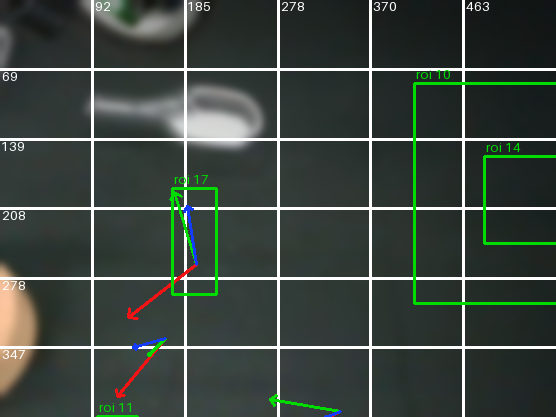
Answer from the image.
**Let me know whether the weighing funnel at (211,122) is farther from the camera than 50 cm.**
Nope.

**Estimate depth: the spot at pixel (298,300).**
29.0 cm.

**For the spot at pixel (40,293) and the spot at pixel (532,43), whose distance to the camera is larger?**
The spot at pixel (532,43).

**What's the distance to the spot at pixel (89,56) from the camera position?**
35.8 cm.

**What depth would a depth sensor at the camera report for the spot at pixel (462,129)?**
36.5 cm.

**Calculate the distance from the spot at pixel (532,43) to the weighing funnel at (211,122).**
26.1 cm.

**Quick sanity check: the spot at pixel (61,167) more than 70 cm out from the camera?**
Nope.

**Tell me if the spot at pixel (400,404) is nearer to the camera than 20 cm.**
Nope.

